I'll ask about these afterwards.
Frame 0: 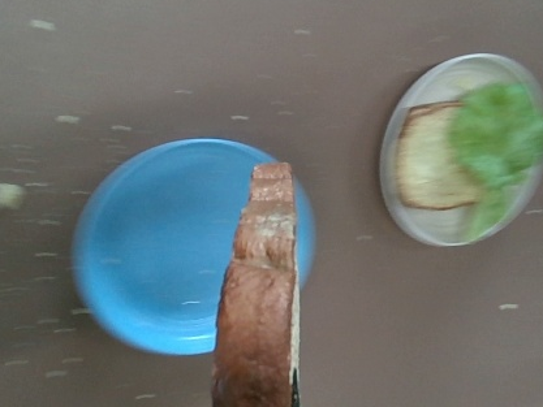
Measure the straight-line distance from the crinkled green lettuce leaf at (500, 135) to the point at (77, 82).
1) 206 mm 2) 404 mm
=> 2
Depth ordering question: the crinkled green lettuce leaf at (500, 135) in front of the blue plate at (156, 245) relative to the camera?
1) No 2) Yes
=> 1
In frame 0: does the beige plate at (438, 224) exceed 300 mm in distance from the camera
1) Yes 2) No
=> 1
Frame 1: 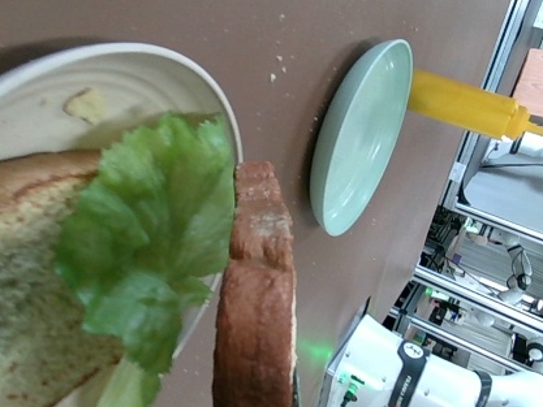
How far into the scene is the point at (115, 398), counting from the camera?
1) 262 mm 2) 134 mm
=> 1
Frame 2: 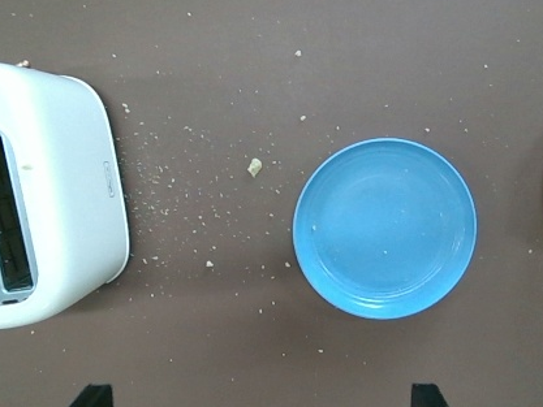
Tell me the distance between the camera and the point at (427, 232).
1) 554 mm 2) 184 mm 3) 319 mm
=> 1
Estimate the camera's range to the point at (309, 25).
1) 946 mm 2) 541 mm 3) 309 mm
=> 2
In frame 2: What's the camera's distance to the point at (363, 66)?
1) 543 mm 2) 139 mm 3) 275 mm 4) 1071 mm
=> 1
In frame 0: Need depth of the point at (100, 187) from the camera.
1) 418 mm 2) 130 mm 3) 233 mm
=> 1
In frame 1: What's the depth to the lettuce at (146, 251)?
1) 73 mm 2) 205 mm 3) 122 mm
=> 2
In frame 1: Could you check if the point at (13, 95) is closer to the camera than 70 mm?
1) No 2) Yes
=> 1
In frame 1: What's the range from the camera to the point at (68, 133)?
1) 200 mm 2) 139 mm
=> 1
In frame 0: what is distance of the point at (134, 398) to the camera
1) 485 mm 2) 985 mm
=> 1
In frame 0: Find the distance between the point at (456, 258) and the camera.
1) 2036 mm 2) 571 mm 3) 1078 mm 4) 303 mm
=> 2
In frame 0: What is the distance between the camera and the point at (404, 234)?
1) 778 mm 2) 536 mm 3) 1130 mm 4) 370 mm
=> 2
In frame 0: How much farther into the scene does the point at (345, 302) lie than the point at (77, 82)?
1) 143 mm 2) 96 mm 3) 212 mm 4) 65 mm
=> 1
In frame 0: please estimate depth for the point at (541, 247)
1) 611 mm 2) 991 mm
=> 1
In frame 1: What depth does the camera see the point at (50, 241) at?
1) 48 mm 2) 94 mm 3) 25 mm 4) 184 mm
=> 4
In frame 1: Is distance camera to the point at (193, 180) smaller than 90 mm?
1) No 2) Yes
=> 1
